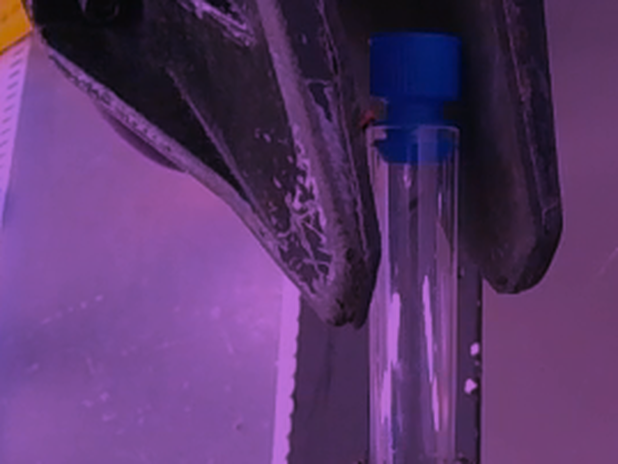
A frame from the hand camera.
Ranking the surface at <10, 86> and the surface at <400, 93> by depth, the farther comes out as the surface at <10, 86>.
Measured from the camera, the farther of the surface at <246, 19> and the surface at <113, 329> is the surface at <113, 329>.
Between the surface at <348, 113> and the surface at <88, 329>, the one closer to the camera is the surface at <348, 113>.
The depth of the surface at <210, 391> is 0.519 m.
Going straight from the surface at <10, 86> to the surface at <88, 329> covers 0.298 m.
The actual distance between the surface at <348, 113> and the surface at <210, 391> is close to 0.424 m.
